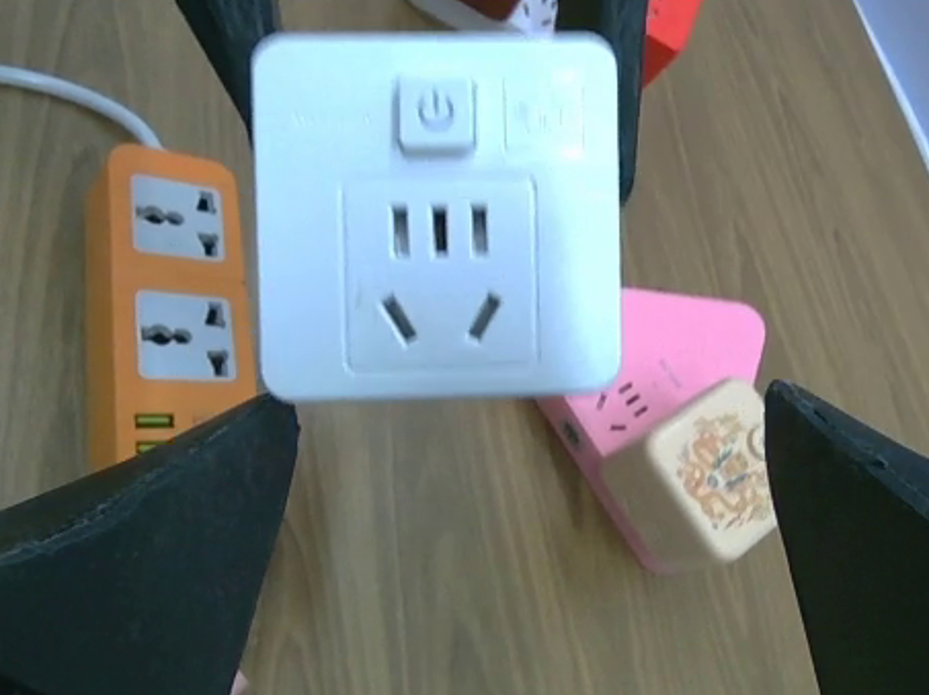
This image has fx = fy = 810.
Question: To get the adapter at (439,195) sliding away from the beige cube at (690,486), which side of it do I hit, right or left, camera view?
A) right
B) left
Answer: A

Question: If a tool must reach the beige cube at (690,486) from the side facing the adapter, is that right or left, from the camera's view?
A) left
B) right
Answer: A

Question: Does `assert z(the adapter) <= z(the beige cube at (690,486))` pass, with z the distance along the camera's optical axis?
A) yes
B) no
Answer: A

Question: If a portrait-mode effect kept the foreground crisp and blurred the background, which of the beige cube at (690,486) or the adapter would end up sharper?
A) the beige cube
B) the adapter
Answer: B

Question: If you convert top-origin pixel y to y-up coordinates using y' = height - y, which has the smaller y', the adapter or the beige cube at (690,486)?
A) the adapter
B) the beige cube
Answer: B

